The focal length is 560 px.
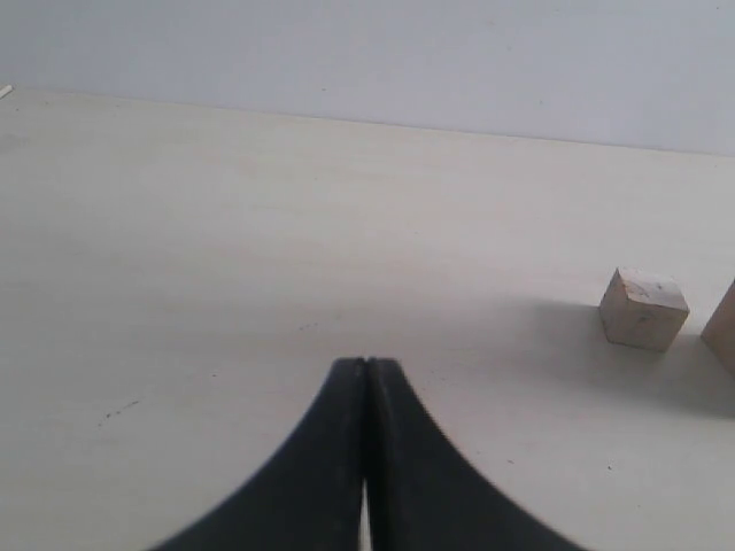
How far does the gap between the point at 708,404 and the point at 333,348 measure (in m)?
0.239

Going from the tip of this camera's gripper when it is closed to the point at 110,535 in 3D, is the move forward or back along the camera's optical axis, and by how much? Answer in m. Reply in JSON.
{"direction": "forward", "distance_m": 0.142}

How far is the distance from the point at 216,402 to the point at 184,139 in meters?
0.359

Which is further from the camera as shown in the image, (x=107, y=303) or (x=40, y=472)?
(x=107, y=303)

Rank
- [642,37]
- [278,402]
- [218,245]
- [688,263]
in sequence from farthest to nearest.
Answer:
[642,37] > [688,263] > [218,245] > [278,402]

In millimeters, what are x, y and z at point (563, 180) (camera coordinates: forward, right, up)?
(603, 210, 74)

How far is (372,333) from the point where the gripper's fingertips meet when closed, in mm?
265

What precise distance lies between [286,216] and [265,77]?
23.9 cm

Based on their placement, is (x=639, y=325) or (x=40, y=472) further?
(x=639, y=325)

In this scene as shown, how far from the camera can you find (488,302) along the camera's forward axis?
1.387 feet

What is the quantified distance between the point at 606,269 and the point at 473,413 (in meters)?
0.211

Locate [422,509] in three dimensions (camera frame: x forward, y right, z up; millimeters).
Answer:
(67, 7, -30)

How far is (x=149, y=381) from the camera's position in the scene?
1.097 ft

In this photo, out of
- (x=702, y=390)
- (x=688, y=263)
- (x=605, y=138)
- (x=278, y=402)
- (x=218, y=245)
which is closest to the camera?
(x=278, y=402)

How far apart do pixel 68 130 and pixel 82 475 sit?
424 millimetres

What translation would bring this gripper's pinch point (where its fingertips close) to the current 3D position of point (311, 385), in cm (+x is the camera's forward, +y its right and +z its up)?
(22.3, -3.4, -5.0)

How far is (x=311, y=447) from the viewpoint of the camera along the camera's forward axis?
3.22 inches

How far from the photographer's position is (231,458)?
299 mm

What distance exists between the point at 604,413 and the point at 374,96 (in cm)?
44.6

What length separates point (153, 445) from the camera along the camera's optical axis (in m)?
0.300

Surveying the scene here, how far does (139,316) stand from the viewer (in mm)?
378

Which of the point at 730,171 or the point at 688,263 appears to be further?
the point at 730,171

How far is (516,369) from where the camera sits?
14.52 inches

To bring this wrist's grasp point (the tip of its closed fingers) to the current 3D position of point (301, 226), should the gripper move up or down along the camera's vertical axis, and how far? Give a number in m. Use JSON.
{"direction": "up", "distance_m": 0.052}

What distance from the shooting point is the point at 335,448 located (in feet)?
0.268

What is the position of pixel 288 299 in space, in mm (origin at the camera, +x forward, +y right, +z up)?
(406, -55, -35)

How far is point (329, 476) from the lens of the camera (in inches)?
2.91
